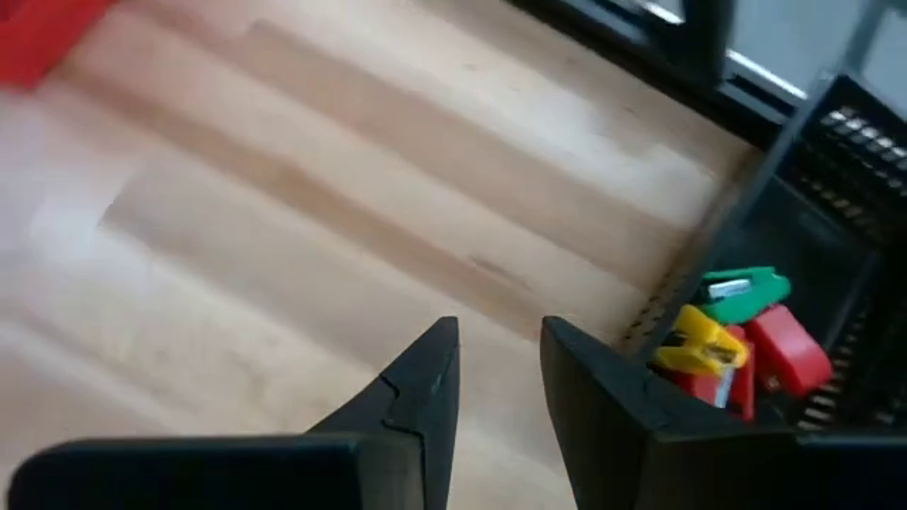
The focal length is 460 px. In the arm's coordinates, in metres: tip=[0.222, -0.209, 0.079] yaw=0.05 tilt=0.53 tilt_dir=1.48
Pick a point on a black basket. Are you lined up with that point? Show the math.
Black basket: pixel (836, 269)
Where the gripper would land: (466, 335)
Offset right in the image ≈ 0.185 m
Offset up in the image ≈ 0.033 m
Image right, in the arm's axes = (cos(yaw), sin(yaw)) = (cos(0.05), sin(0.05)) = (0.999, 0.050)
Image up, in the arm's axes = (-sin(yaw), cos(yaw)) = (-0.050, 0.999)
Move = offset right × image right + offset up × image up = 0.185 × (0.999, 0.050) + 0.033 × (-0.050, 0.999) = (0.183, 0.042) m
New position = tip + move = (0.222, -0.209) + (0.183, 0.042) = (0.405, -0.167) m
Length of the move = √(0.183² + 0.042²) = 0.188 m
Lined up (within 0.02 m)? 0.188 ≥ 0.02, so no
